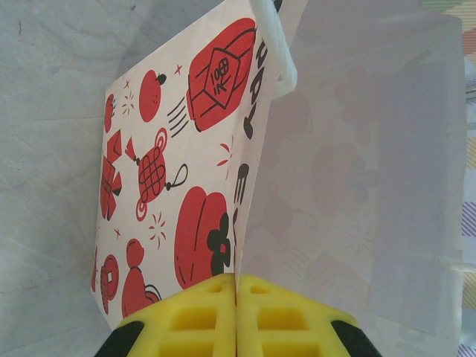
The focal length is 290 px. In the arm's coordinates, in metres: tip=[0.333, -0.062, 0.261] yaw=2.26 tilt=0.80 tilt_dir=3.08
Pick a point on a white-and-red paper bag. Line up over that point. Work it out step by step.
White-and-red paper bag: pixel (163, 171)
Where the gripper would land: (95, 235)
Gap right in the picture ≈ 0.003 m
Gap up in the picture ≈ 0.046 m
Picture right, in the arm's axes = (cos(yaw), sin(yaw)) = (cos(2.26), sin(2.26)) = (-0.636, 0.772)
Picture up, in the arm's axes = (-sin(yaw), cos(yaw)) = (-0.772, -0.636)
Move = gap right · picture right + gap up · picture up = 0.003 · (-0.636, 0.772) + 0.046 · (-0.772, -0.636) = (-0.037, -0.027) m
New position = tip + move = (0.333, -0.062) + (-0.037, -0.027) = (0.296, -0.089) m
Distance to move = √((-0.037)² + (-0.027)²) = 0.046 m
Lined up before moving (within 0.02 m)? 0.046 ≥ 0.02, so no
